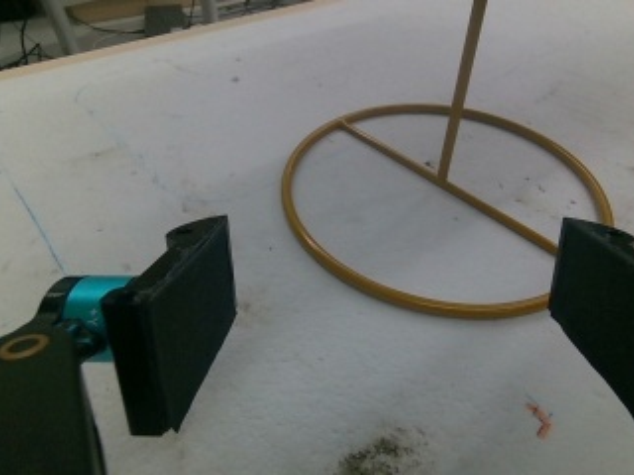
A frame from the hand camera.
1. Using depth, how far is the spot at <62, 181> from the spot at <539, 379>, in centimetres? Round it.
23 centimetres
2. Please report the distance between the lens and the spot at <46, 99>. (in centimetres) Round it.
29 centimetres
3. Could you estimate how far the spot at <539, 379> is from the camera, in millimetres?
139 millimetres
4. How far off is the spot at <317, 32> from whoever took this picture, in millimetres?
398 millimetres
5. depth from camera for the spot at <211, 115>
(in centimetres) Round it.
28 centimetres
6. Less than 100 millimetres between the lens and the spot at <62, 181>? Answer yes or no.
no
